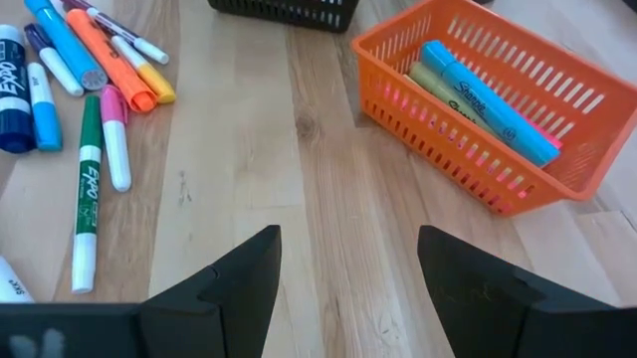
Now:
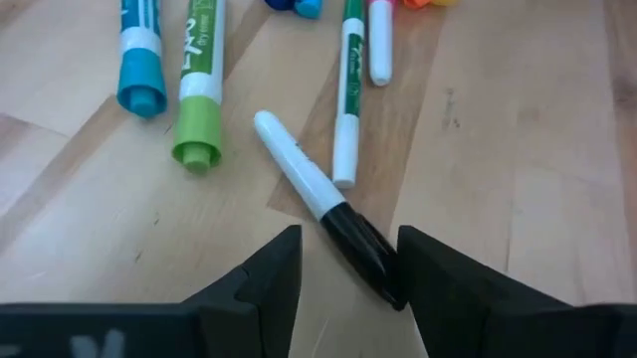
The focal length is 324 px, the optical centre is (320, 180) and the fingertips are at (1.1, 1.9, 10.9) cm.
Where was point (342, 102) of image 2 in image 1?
[75, 225]
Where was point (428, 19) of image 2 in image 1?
[161, 116]
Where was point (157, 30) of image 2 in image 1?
out of view
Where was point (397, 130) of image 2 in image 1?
[144, 221]
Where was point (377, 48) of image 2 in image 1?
[114, 161]
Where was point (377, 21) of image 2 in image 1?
[111, 138]
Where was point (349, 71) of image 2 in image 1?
[79, 195]
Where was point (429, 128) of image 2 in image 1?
[169, 210]
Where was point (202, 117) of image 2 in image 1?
out of view
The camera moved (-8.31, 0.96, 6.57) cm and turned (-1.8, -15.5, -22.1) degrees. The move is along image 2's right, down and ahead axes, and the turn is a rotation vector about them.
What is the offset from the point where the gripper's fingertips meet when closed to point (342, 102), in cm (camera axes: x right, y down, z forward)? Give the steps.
Match in image 1: (75, 225)
Lens distortion: small
Corrected for the turn = (75, 225) rotated by (1.8, 15.5, 22.1) degrees = (193, 143)
Parallax in x = 193 - 342 = -149 px
Pixels from centre = 193 - 320 = -127 px
Depth = (focal length * move right - pixels from centre * move ahead) / parallax = (324 * (-8.31) - (-127) * 6.57) / (-149) = (-2692.44 - (-834.39)) / (-149) = -1858.05 / (-149) = 12.5 cm
Right of the camera = (x - centre x) * depth / focal length = (342 - 320) * 12.5 / 324 = 0.8 cm
Down from the camera = (y - centre y) * depth / focal length = (102 - 180) * 12.5 / 324 = -3.0 cm
Offset = (right, down, depth) - fingertips = (0.8, -3.0, 12.5) - (1.1, 1.9, 10.9) = (-0.3, -4.9, 1.6) cm
Between the fingers? no
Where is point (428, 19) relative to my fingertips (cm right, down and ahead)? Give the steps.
Match in image 1: (161, 116)
Lens distortion: small
Corrected for the turn = (161, 116) rotated by (1.8, 15.5, 22.1) degrees = (290, 75)
Parallax in x = 290 - 428 = -138 px
Pixels from centre = 290 - 320 = -30 px
Depth = (focal length * move right - pixels from centre * move ahead) / parallax = (324 * (-8.31) - (-30) * 6.57) / (-138) = (-2692.44 - (-197.1)) / (-138) = -2495.34 / (-138) = 18.1 cm
Right of the camera ≈ 6.1 cm
Down from the camera ≈ -9.2 cm
Offset = (right, down, depth) - fingertips = (6.1, -9.2, 18.1) - (1.1, 1.9, 10.9) = (5.0, -11.1, 7.2) cm
Between the fingers? no
